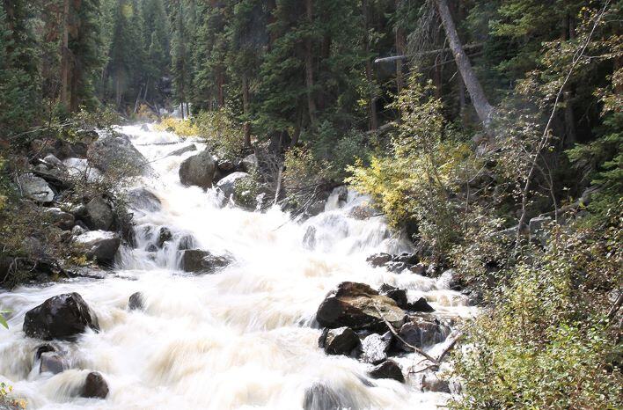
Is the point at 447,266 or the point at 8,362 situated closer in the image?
the point at 8,362

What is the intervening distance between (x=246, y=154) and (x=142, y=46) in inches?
1781

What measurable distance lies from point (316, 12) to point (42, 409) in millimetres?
17638

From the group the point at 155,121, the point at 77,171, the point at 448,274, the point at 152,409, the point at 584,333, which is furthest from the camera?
the point at 155,121

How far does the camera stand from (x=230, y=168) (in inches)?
887

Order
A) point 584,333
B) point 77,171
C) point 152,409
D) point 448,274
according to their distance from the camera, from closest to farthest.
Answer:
1. point 584,333
2. point 152,409
3. point 448,274
4. point 77,171

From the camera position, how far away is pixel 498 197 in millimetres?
10578

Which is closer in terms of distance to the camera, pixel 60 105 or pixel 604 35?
pixel 604 35

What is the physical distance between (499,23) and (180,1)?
39174 millimetres

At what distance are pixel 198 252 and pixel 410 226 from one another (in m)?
6.23

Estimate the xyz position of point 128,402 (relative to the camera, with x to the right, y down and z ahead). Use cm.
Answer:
(-269, 290, 685)

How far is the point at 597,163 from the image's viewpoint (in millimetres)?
10680

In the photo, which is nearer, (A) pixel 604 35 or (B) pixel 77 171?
(A) pixel 604 35

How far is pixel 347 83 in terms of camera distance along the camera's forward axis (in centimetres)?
2009

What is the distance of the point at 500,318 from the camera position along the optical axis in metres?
6.23

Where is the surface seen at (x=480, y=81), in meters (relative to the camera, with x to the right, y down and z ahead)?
(5.94, -4.33, 16.36)

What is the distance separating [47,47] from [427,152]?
17.7 meters

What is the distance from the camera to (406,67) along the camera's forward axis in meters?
22.5

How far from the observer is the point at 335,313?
9.02 meters

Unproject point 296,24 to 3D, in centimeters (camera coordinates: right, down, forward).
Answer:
(-64, -798, 2058)

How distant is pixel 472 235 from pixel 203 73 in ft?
71.6

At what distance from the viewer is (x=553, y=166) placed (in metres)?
11.8

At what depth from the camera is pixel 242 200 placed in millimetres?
19859
